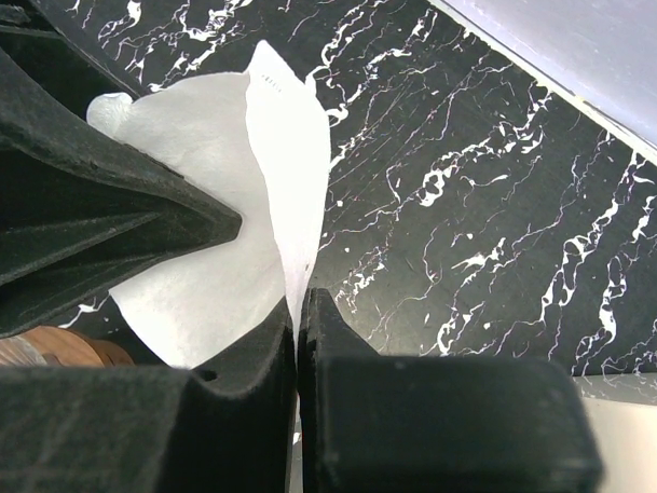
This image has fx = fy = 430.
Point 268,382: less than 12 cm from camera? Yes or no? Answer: Yes
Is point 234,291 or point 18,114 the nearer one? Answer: Point 18,114
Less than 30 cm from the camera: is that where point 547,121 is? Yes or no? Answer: No
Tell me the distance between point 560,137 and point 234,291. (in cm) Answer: 44.1 cm
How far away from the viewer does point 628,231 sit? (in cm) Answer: 43.8 cm
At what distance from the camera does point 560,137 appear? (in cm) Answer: 45.8 cm
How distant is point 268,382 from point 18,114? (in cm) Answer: 6.0 cm
